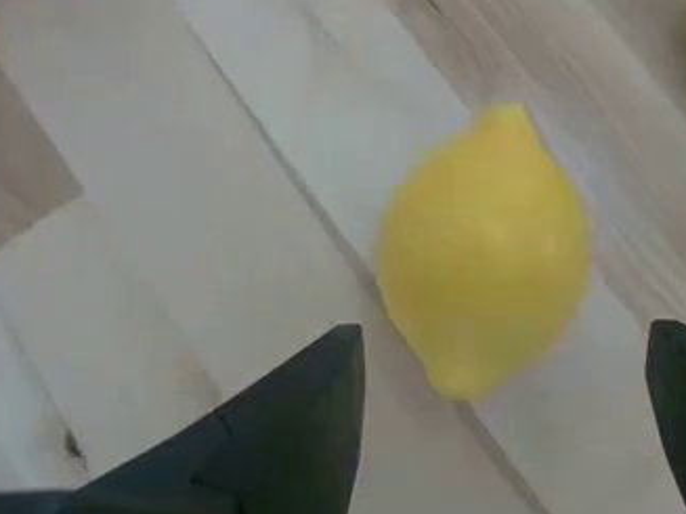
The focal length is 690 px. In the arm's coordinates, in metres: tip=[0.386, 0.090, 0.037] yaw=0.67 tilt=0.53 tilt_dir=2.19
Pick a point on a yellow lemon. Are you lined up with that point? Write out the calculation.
Yellow lemon: pixel (483, 248)
Where the gripper would land: (497, 346)
Offset right in the image ≈ -0.003 m
Offset up in the image ≈ 0.017 m
Image right, in the arm's axes = (cos(yaw), sin(yaw)) = (cos(0.67), sin(0.67)) = (0.784, 0.621)
Image up, in the arm's axes = (-sin(yaw), cos(yaw)) = (-0.621, 0.784)
Move = offset right × image right + offset up × image up = -0.003 × (0.784, 0.621) + 0.017 × (-0.621, 0.784) = (-0.013, 0.011) m
New position = tip + move = (0.386, 0.090) + (-0.013, 0.011) = (0.373, 0.101) m
Length of the move = √((-0.013)² + 0.011²) = 0.017 m
Lined up (within 0.02 m)? 0.017 < 0.02, so yes
